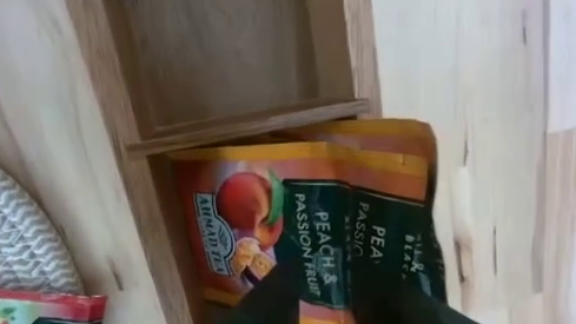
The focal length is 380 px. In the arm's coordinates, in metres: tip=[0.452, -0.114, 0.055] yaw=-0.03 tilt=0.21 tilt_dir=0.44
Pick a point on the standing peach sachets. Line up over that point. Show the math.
Standing peach sachets: pixel (326, 244)
Where the gripper would land: (322, 260)
Offset right in the image ≈ 0.002 m
Offset up in the image ≈ 0.005 m
Image right, in the arm's axes = (cos(yaw), sin(yaw)) = (cos(-0.03), sin(-0.03)) = (1.000, -0.030)
Image up, in the arm's axes = (-sin(yaw), cos(yaw)) = (0.030, 1.000)
Move = offset right * image right + offset up * image up = 0.002 * (1.000, -0.030) + 0.005 * (0.030, 1.000) = (0.002, 0.005) m
Goal = tip + move = (0.452, -0.114) + (0.002, 0.005) = (0.454, -0.109) m
Length of the move = sqrt(0.002^2 + 0.005^2) = 0.005 m
Already lined up (within 0.02 m)? 0.005 < 0.02, so yes
